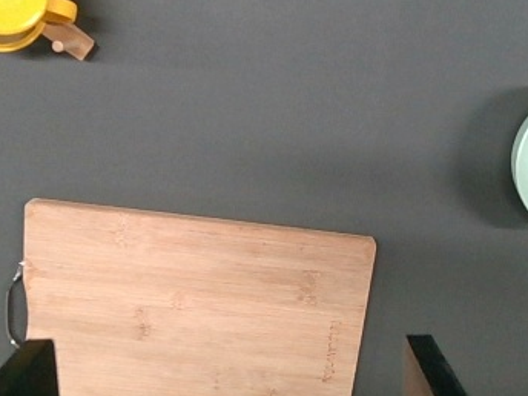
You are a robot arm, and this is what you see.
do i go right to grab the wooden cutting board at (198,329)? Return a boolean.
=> False
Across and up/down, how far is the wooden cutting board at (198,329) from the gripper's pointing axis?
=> 6.0 centimetres to the left / 14.8 centimetres down
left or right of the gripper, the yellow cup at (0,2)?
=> Left
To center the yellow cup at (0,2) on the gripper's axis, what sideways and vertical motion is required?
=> 18.3 centimetres to the left / 14.5 centimetres up
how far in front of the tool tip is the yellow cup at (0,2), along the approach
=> Roughly 27.4 centimetres
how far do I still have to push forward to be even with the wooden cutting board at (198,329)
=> Roughly 40.4 centimetres
